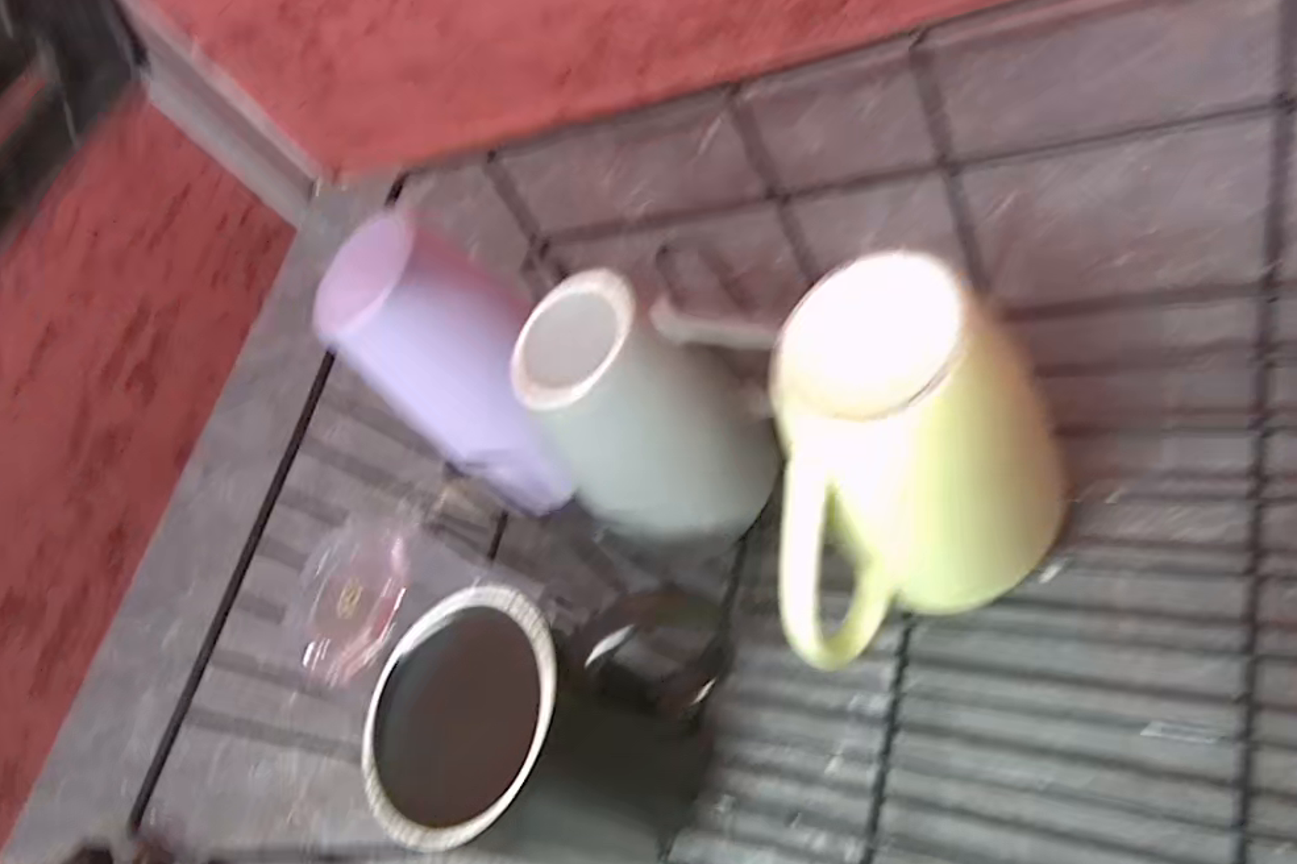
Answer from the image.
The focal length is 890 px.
To move the dish rack located at (x=1202, y=802) toward the middle of the image, do I slide it right or left?
Answer: Left.
If the image were rotated 180 degrees, which side of the yellow mug located at (x=913, y=419) would the lilac tumbler be on, left or right?
Answer: Right.
To widen the gap between the black mug located at (x=535, y=754) and the yellow mug located at (x=913, y=419) by nudging only the yellow mug located at (x=913, y=419), which side of the yellow mug located at (x=913, y=419) do you touch, right or left, in the camera's view?
Answer: Left.
Assuming grippers parked at each side edge of the image and the closer one picks things up, will the left gripper pick up the lilac tumbler?
Answer: Yes.
